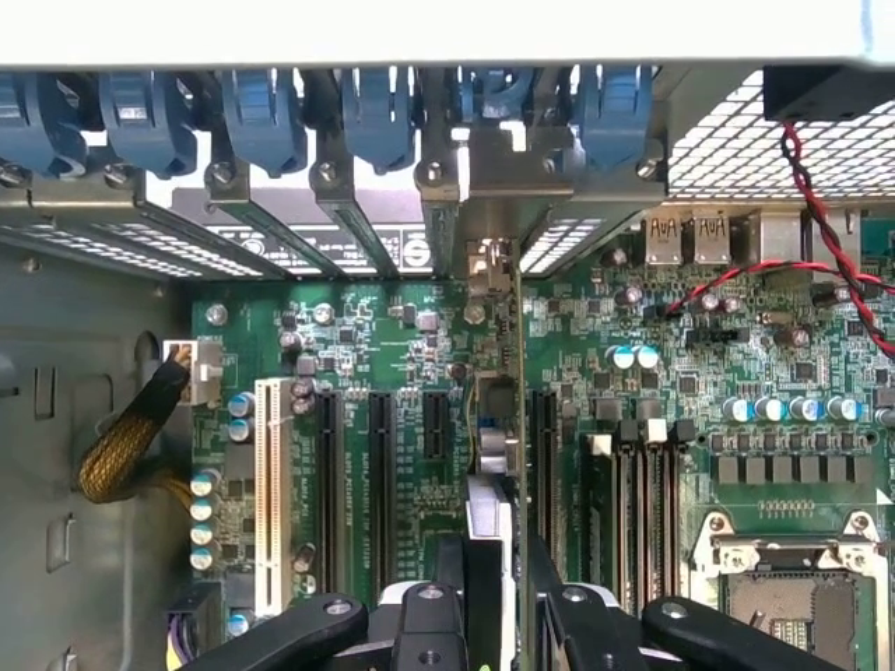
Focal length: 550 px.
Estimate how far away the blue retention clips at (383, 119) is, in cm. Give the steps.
Actual span ≈ 1.1 cm
Edge pixels: (343, 123), (410, 117)
Apparent span = sqrt((410 - 343)^2 + (123 - 117)^2) = 67 px
Depth = focal length * actual span / apparent span = 550 * 1.1 / 67 = 9.0 cm
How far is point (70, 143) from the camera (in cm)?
9.9
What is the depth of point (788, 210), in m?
0.19
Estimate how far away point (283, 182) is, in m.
0.11
